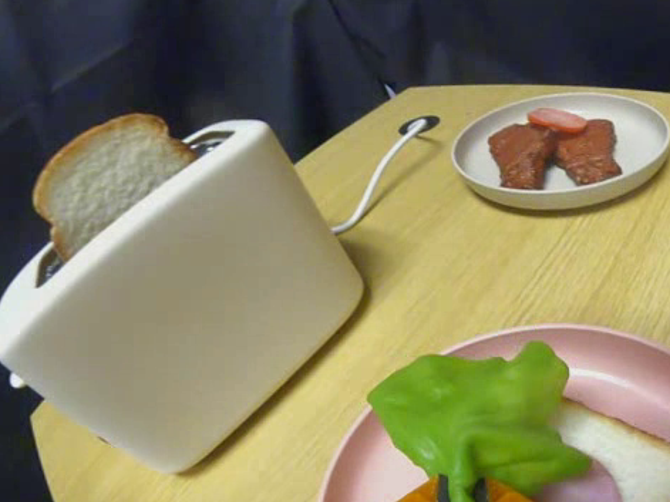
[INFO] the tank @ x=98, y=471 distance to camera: tank not found
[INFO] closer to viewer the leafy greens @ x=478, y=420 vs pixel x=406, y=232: the leafy greens @ x=478, y=420
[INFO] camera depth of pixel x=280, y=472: 258 mm
